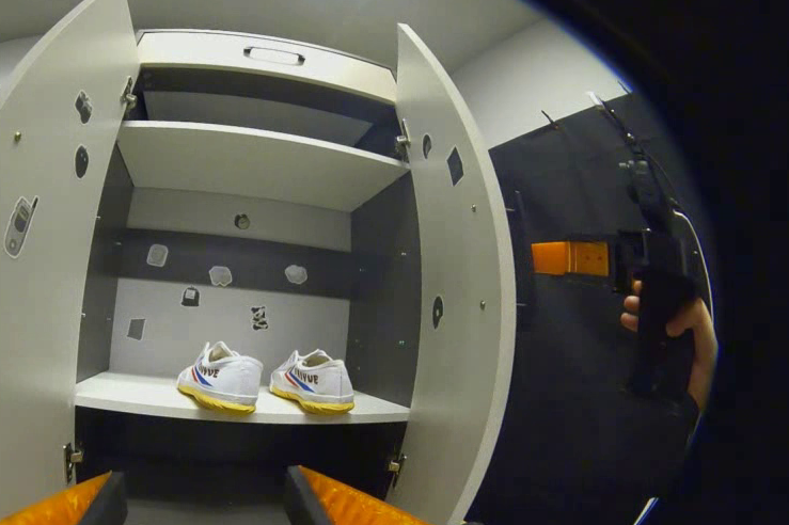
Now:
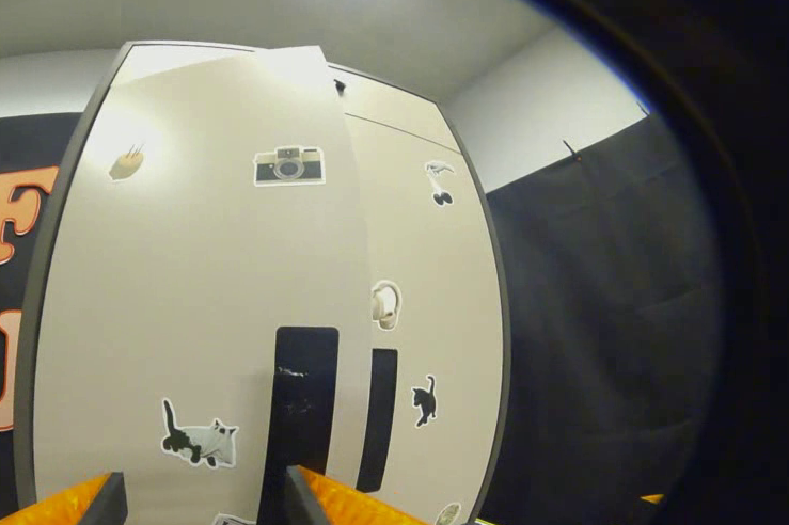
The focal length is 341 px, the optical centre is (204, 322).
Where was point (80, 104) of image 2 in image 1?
hidden
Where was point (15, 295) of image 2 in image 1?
hidden
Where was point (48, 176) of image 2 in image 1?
hidden
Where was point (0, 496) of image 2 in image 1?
hidden
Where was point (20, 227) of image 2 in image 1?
hidden
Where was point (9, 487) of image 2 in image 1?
hidden
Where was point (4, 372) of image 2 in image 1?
hidden
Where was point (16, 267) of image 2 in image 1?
hidden
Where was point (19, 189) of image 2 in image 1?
hidden
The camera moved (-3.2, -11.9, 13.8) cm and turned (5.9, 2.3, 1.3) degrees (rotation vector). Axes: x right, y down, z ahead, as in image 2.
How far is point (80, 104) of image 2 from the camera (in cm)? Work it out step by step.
Match in image 1: hidden, so can't triangulate
Depth ≈ 79.9 cm
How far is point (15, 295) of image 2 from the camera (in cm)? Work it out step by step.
Match in image 1: hidden, so can't triangulate
Depth ≈ 66.3 cm
